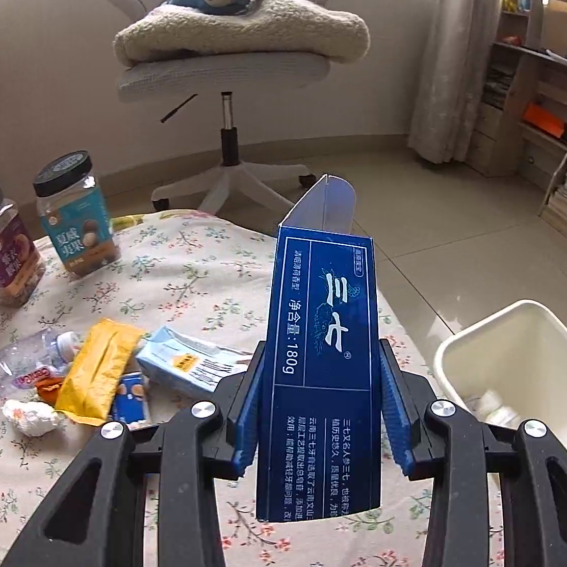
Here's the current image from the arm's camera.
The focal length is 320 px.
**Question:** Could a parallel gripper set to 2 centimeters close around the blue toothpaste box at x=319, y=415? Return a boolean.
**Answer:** false

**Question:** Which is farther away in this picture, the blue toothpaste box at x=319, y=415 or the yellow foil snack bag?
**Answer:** the yellow foil snack bag

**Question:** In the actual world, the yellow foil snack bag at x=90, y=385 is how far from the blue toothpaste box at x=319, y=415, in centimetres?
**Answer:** 24.0 centimeters

